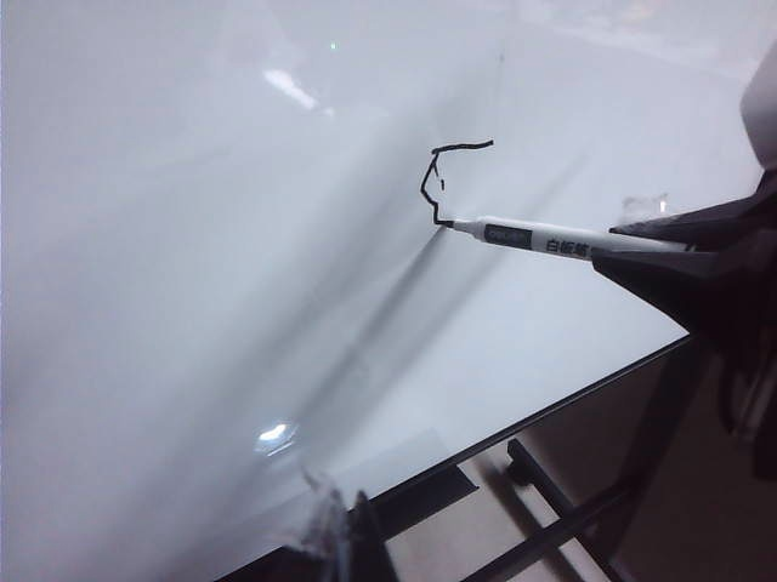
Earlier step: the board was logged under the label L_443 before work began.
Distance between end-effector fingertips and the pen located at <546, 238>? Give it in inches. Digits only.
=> 8.4
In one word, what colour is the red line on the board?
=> Black
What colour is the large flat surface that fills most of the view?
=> White
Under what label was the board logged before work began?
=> The board was logged under the label L_443.
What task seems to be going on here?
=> Drawing or writing on a whiteboard
